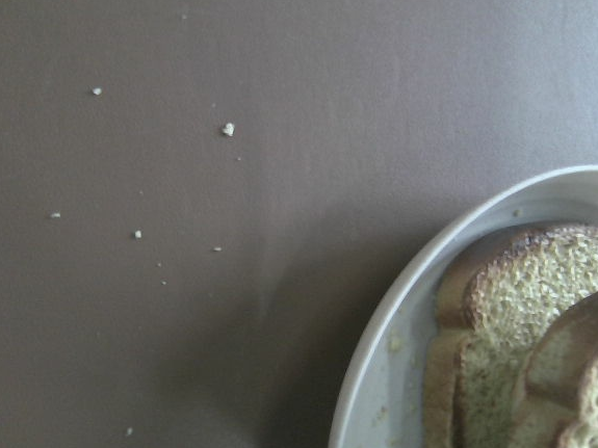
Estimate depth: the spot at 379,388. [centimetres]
Its depth is about 16.0 centimetres.
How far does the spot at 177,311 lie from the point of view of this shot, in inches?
6.1 inches from the camera.
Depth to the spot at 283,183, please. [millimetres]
164 millimetres.
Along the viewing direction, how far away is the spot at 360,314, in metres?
Depth: 0.174 metres.
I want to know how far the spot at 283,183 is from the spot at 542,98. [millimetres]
I get 116 millimetres.
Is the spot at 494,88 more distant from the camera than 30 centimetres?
No
